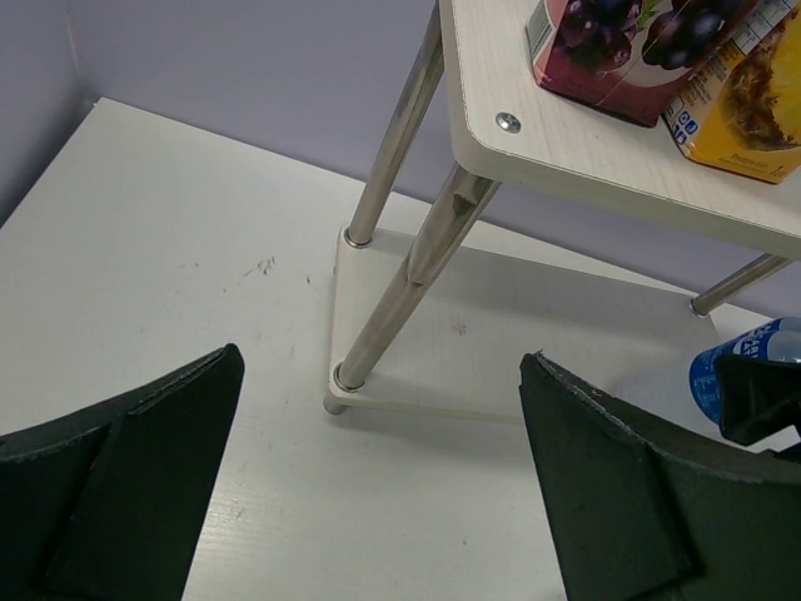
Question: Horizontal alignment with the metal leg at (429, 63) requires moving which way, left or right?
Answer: To bring the tool in line with the metal leg at (429, 63), nudge it right.

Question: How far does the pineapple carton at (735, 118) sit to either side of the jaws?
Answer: The side-to-side move that centers the gripper on the pineapple carton is 16.2 cm right.

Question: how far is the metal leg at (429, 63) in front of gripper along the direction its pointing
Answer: Moving straight along its axis, the tool tip reaches the level of the metal leg at (429, 63) after 27.0 cm.

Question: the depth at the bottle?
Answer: The distance from the camera to the bottle is 43.6 cm.

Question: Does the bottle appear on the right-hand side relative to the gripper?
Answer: yes

